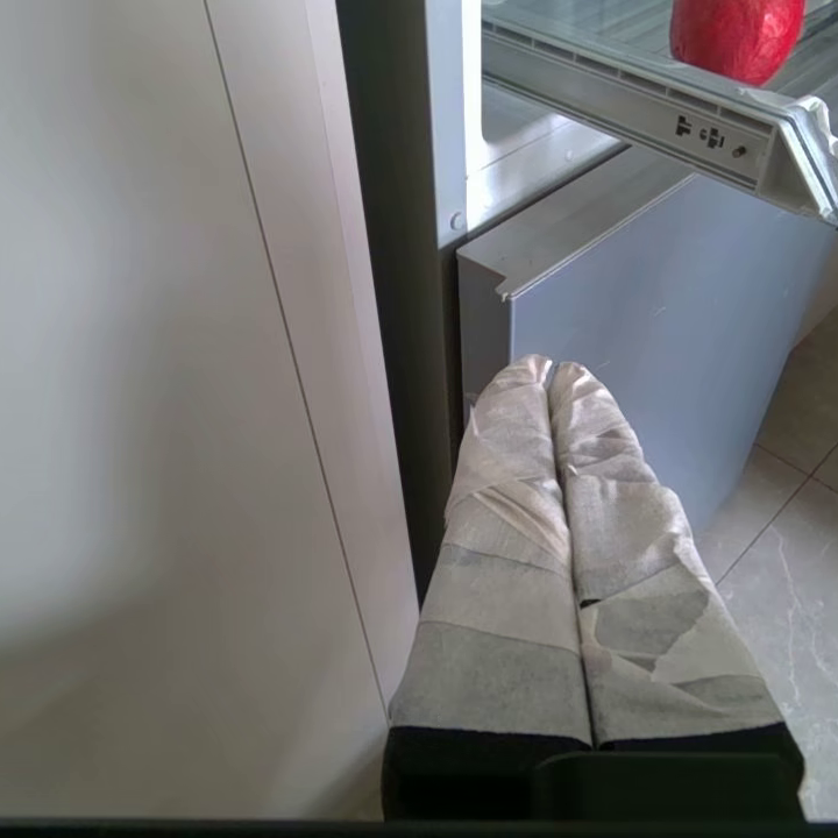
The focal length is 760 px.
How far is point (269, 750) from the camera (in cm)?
71.2
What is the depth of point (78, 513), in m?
0.397
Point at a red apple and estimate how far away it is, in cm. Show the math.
Pixel: (736, 36)
Opposite edges: (670, 43), (795, 43)
Size in pixels = 795 - 670 = 125 px
True size ≈ 7.3 cm
Distance from the camera = focal length × true size / size in pixels = 760 × 7.3 / 125 = 44.4 cm
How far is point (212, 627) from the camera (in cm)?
53.8
